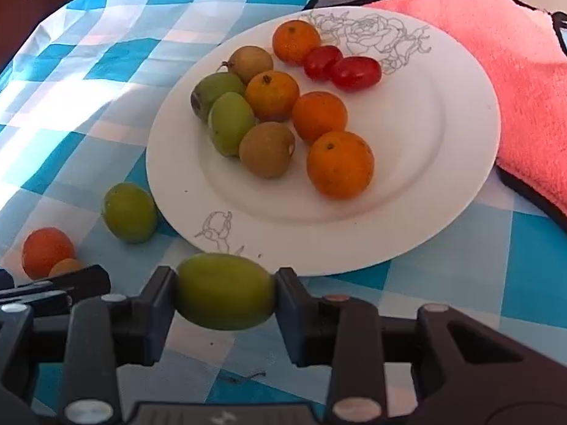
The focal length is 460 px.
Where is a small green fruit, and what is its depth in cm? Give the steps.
Location: (220, 83)
Edge pixels: (193, 109), (236, 76)
Size in the image = √((236 − 193)² + (109 − 76)²) = 54 px
Actual size ≈ 3.3 cm
Distance = focal length × actual size / size in the image = 460 × 3.3 / 54 = 28.1 cm
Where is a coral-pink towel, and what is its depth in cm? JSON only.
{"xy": [563, 144], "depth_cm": 17.6}
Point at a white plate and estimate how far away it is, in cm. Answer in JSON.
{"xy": [430, 122], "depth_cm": 22.8}
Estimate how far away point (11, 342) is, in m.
0.07
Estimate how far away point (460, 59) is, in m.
0.24
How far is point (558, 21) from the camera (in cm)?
25.7
